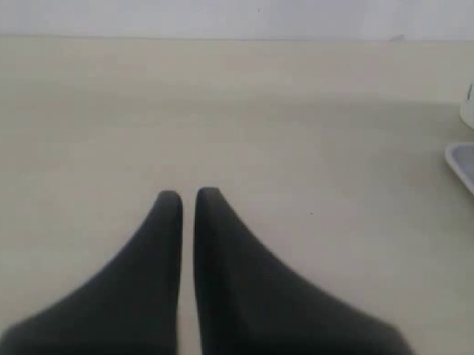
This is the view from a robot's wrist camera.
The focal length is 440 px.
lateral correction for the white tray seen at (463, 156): Right
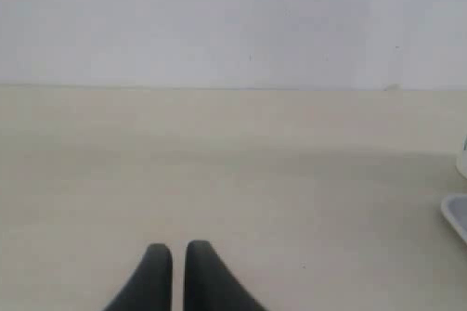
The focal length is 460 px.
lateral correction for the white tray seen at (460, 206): Right
